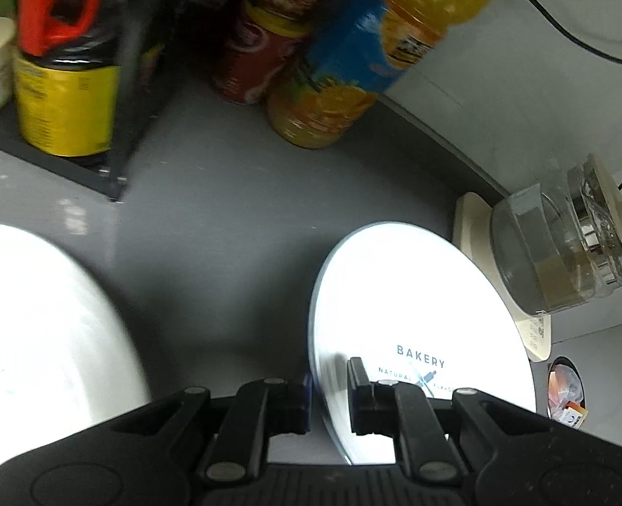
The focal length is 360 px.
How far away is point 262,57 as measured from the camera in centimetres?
26.4

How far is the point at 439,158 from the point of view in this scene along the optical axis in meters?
0.401

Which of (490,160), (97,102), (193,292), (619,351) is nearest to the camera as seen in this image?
(97,102)

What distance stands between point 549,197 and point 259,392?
12.95 inches

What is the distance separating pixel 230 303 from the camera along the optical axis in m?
0.243

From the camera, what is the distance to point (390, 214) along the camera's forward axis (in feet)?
1.178

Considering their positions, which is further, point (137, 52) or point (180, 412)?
point (137, 52)

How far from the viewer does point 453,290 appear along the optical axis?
209mm

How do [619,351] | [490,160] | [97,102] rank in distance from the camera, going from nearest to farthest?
[97,102], [490,160], [619,351]

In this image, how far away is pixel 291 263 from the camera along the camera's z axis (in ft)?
0.920

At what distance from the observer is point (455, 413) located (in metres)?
0.086

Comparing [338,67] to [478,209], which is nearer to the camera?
[338,67]

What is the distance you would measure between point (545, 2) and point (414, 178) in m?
0.252

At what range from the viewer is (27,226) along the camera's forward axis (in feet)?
0.609

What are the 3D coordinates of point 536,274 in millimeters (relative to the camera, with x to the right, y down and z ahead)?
(222, 18, 308)

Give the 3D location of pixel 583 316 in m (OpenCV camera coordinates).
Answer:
(0.693, 0.150, 0.723)

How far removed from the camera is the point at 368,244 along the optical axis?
0.185m

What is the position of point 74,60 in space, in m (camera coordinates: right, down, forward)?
(-0.119, -0.098, 0.133)

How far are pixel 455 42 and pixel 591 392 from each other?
97.5 cm

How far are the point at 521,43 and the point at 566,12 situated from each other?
0.199ft

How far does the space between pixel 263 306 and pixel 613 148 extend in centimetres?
44.5

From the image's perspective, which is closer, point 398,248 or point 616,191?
point 398,248

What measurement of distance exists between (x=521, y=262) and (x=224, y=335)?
0.285m
